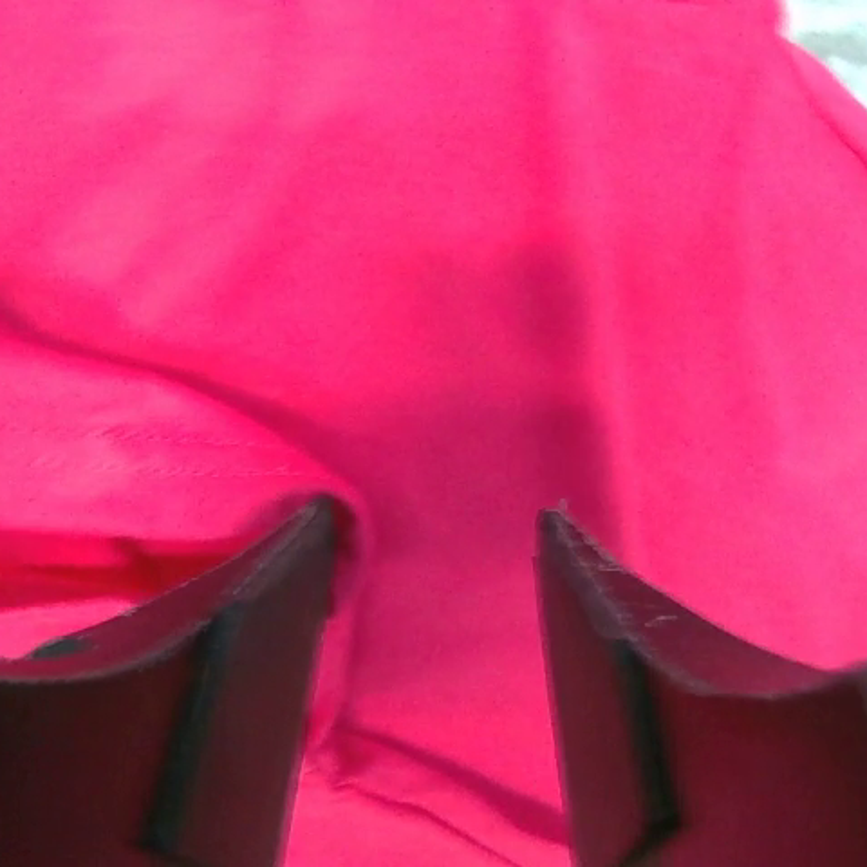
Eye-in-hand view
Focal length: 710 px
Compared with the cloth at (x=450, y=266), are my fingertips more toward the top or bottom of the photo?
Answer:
bottom
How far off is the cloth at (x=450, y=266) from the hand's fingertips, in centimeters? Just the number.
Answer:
6.5
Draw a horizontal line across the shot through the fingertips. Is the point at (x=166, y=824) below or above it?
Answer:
below
